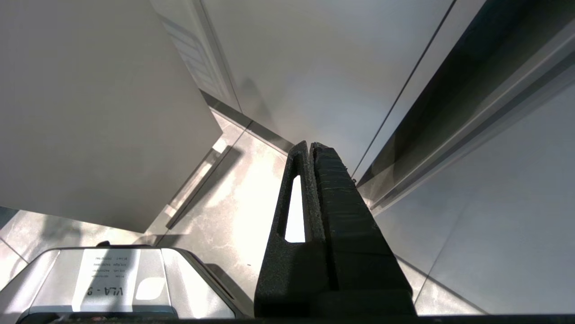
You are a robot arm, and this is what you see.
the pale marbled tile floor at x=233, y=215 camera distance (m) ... 0.785
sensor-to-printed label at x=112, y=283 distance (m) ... 0.473
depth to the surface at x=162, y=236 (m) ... 0.778
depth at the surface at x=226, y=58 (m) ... 0.541
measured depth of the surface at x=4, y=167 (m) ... 0.317
